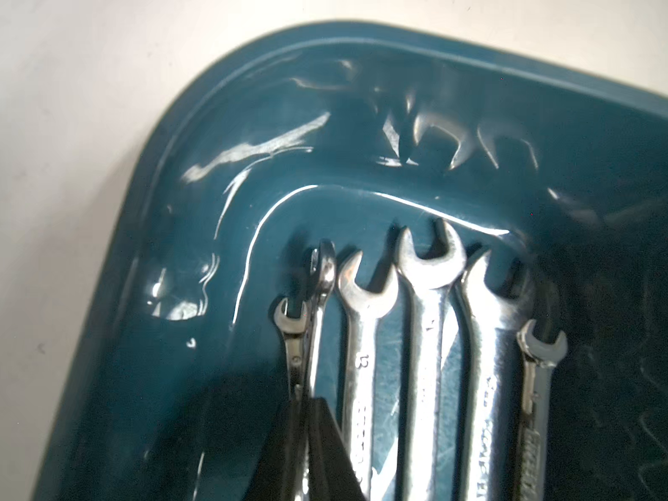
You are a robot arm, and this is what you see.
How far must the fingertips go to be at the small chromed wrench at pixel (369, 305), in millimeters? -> 42 millimeters
